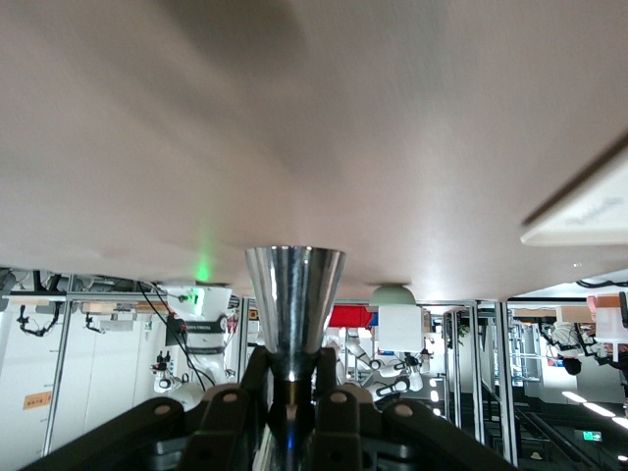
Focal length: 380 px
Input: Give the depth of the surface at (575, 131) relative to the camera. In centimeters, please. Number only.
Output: 19.0
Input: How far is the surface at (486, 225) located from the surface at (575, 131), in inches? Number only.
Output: 7.8
